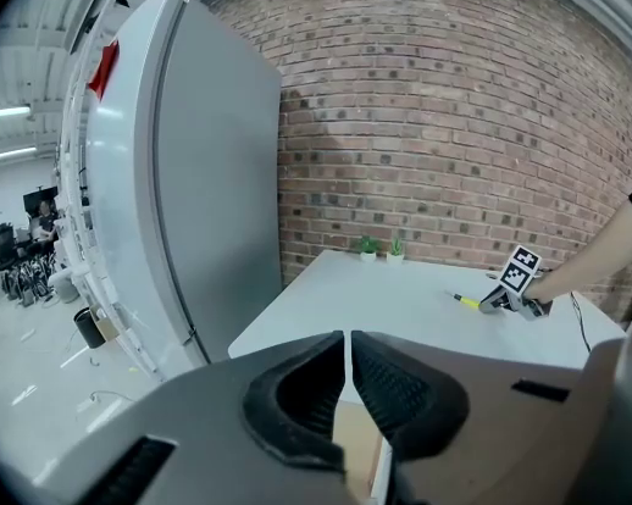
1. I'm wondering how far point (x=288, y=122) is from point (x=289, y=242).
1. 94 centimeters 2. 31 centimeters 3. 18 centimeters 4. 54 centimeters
4.
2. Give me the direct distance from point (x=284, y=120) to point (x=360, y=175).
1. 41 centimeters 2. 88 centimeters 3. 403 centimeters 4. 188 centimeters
1.
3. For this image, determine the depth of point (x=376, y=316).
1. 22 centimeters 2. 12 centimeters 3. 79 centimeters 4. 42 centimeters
4.
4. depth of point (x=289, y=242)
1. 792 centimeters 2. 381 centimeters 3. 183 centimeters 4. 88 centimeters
4.
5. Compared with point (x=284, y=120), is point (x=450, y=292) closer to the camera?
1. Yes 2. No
1.
